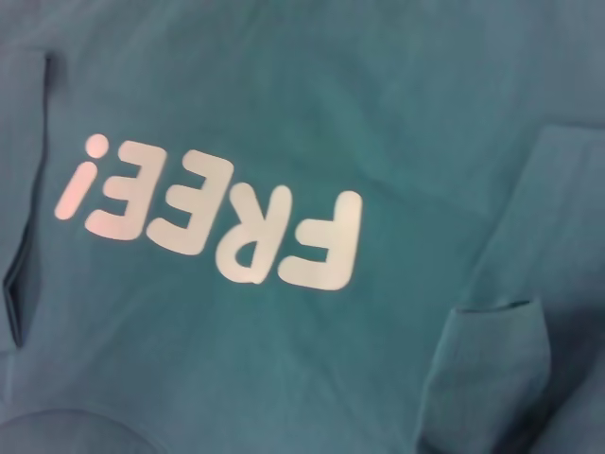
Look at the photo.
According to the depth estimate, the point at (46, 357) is 29.7 cm from the camera.
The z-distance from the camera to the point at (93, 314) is 29.6 cm.
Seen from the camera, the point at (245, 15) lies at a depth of 32.2 cm.
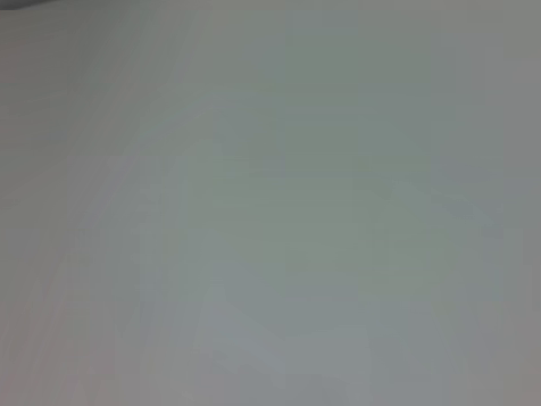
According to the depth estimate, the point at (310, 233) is 44.8 cm from the camera.
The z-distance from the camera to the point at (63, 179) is 56.8 cm.
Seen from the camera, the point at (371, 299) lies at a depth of 39.6 cm.
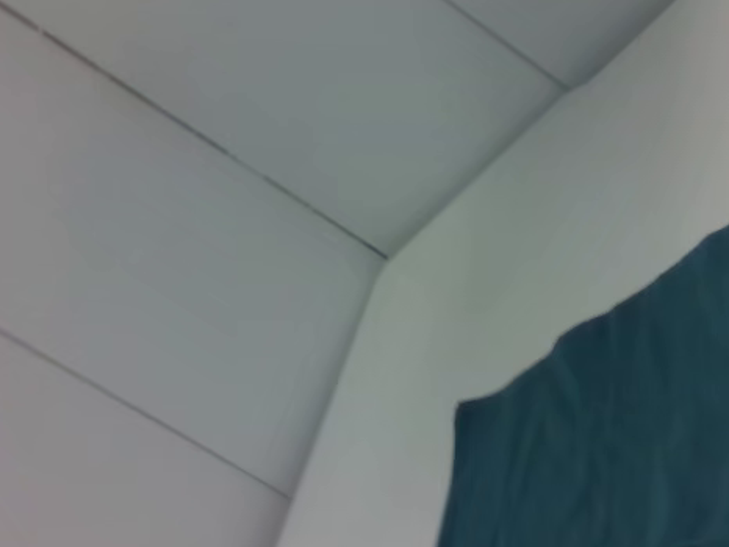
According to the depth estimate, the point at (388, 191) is 123.9 cm from the camera.
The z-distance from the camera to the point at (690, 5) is 89.5 cm.
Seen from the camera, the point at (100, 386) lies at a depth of 106.3 cm.
